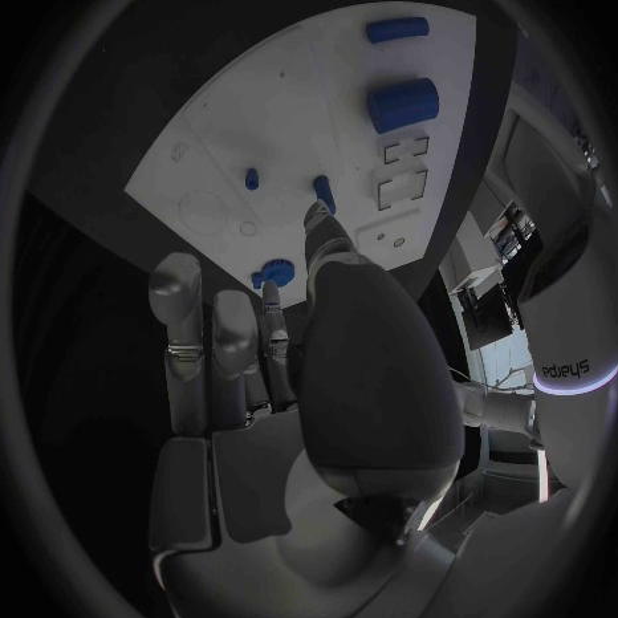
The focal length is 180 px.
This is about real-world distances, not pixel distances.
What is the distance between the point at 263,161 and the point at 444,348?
4.949ft

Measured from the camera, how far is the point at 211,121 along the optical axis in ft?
0.326

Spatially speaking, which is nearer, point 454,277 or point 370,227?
point 370,227

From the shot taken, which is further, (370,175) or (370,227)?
(370,227)

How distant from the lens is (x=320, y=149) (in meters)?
0.145

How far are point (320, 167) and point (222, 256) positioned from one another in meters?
0.185

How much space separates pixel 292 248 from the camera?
10.83 inches

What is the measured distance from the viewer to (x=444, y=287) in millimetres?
1251

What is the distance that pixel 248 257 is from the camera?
274mm

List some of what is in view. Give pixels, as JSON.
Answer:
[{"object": "white casing", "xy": [572, 373]}]

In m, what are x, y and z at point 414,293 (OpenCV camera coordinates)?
(0.377, -0.043, 0.573)

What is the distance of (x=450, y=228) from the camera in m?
0.294

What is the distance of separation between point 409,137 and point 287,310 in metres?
0.408

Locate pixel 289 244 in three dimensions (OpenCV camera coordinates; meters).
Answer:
(-0.029, -0.080, 0.266)

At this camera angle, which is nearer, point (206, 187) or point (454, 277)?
point (206, 187)

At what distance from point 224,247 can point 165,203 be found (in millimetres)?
102

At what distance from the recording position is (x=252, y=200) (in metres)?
0.179

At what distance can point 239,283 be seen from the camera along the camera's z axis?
33.1 cm
